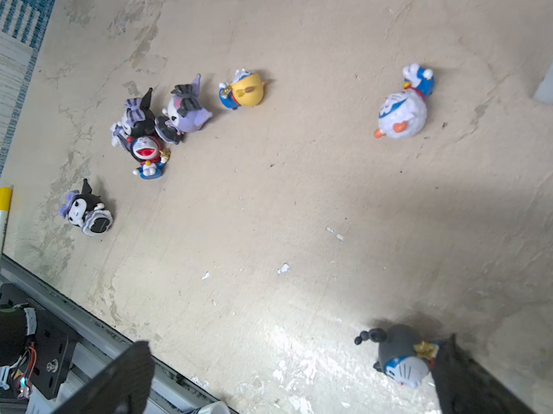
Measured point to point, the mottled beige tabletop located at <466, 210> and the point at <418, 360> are 8.8 cm apart.
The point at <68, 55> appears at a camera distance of 48.9 cm.
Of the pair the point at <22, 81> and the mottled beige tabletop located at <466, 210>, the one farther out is the point at <22, 81>.
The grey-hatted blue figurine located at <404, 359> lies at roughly 15.5 cm from the camera.
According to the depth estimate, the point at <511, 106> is 16.7 cm from the camera.
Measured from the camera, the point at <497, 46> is 17.5 cm away.
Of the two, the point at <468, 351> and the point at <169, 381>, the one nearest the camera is the point at <468, 351>.
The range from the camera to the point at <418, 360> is 15.3 cm.
